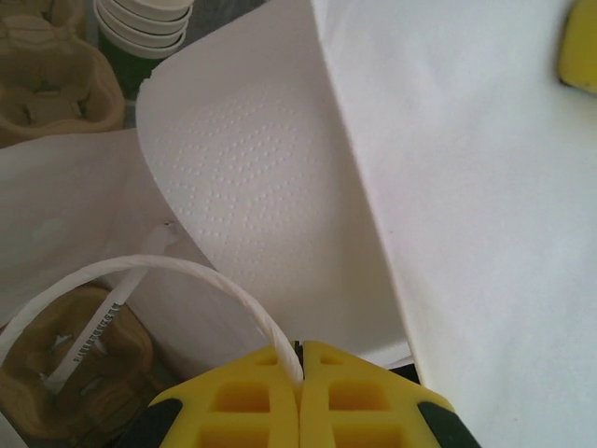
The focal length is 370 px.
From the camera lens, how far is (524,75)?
0.076 meters

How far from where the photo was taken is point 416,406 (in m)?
0.061

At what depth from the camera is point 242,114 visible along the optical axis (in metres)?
0.077

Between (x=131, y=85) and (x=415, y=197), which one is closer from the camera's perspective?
(x=415, y=197)

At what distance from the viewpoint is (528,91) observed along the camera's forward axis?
0.249ft

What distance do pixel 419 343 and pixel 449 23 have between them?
0.213 ft

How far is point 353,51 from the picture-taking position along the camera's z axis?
71mm

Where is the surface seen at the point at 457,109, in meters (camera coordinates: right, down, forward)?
(0.033, -0.024, 0.075)

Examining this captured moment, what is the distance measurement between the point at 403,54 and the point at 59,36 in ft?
1.208

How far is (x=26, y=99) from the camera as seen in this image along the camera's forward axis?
1.076ft

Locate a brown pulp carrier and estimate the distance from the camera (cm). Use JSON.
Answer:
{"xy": [47, 79], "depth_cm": 33.6}

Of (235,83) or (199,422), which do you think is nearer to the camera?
(199,422)

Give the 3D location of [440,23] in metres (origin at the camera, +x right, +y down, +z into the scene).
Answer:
(0.029, -0.040, 0.072)

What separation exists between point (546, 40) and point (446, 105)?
0.024 meters

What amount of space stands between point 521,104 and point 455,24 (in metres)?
0.022

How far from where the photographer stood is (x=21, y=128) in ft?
0.929

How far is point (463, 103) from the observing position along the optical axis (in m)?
0.075

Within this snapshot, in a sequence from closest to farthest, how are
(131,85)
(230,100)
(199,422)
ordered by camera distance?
(199,422) < (230,100) < (131,85)
